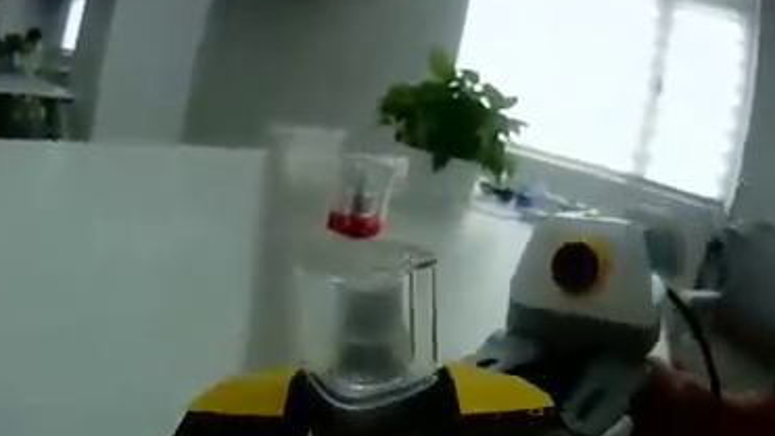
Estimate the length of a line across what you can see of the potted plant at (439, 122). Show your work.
Actual size ≈ 30.7 cm
Endpoints: (404, 83), (486, 174)
Size in pixels = √((486 - 404)² + (174 - 83)²) = 122 px
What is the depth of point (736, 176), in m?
1.695
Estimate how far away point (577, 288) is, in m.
0.179
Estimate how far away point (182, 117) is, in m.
2.875
